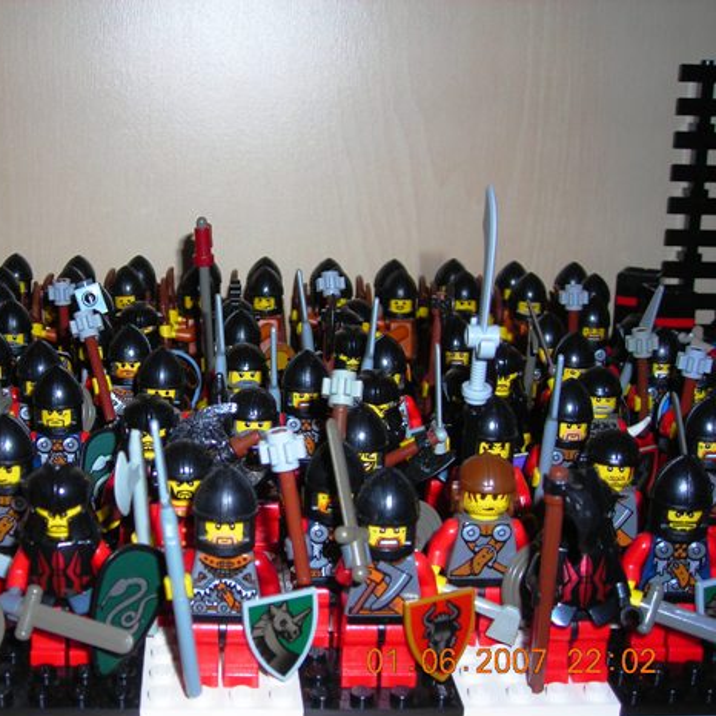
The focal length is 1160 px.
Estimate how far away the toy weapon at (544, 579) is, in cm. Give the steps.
Edge pixels: (557, 465), (535, 694)
Physical span ≈ 4.6 cm
Span in pixels = sqrt((557 - 535)^2 + (694 - 465)^2) = 230 px
Depth = focal length * physical span / span in pixels = 1160 * 4.6 / 230 = 23.2 cm
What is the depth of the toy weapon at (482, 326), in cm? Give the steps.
Edge pixels: (490, 185), (479, 406)
Physical span ≈ 5.6 cm
Span in pixels = sqrt((490 - 479)^2 + (406 - 185)^2) = 221 px
Depth = focal length * physical span / span in pixels = 1160 * 5.6 / 221 = 29.4 cm
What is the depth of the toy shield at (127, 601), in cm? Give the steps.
Edge pixels: (131, 544), (109, 674)
Physical span ≈ 2.7 cm
Span in pixels = sqrt((131 - 109)^2 + (674 - 544)^2) = 132 px
Depth = focal length * physical span / span in pixels = 1160 * 2.7 / 132 = 23.7 cm
